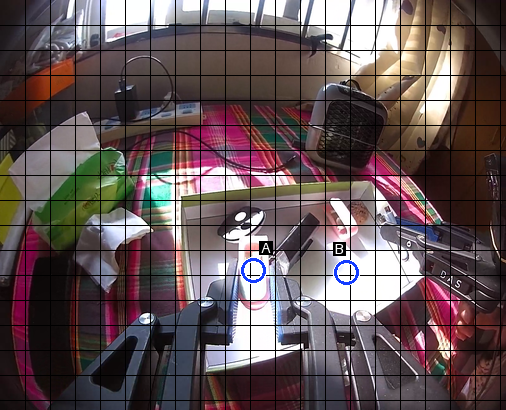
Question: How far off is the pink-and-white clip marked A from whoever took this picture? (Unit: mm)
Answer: 108 millimetres

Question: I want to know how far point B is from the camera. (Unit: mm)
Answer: 178 millimetres

